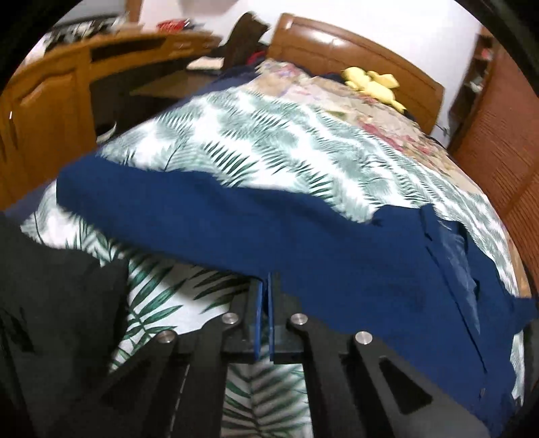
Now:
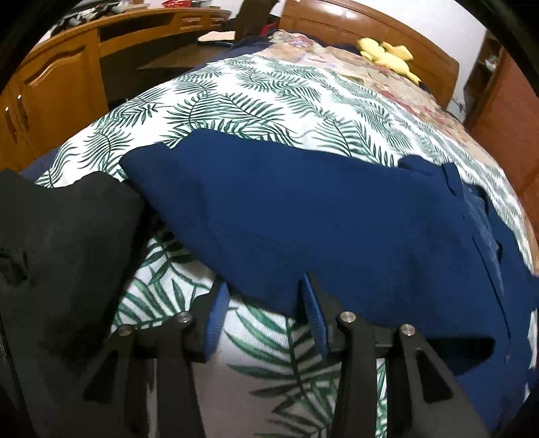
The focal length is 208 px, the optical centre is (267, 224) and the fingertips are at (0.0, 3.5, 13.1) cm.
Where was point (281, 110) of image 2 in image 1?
[255, 165]
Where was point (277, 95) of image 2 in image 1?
[254, 144]
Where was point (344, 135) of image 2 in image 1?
[317, 195]
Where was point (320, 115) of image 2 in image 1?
[294, 170]
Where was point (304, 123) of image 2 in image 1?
[277, 181]
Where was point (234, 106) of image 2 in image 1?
[209, 160]
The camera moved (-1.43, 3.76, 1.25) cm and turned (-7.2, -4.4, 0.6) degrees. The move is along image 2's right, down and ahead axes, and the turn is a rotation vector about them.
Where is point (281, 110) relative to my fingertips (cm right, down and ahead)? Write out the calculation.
Match in image 1: (255, 165)
Lens distortion: too large to triangulate
Depth ≈ 23.5 cm
Right of the camera ≈ 1.8 cm
Down from the camera ≈ -14.5 cm
Offset = (right, down, depth) − fingertips = (1.8, -14.5, 23.5) − (0.0, 3.5, 13.1) = (1.8, -18.0, 10.4) cm
Between the fingers? no
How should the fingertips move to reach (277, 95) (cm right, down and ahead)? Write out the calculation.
Match in image 1: (254, 144)
Lens distortion: too large to triangulate
Depth ≈ 27.0 cm
Right of the camera ≈ 1.5 cm
Down from the camera ≈ -19.6 cm
Offset = (right, down, depth) − fingertips = (1.5, -19.6, 27.0) − (0.0, 3.5, 13.1) = (1.5, -23.1, 13.9) cm
Between the fingers? no
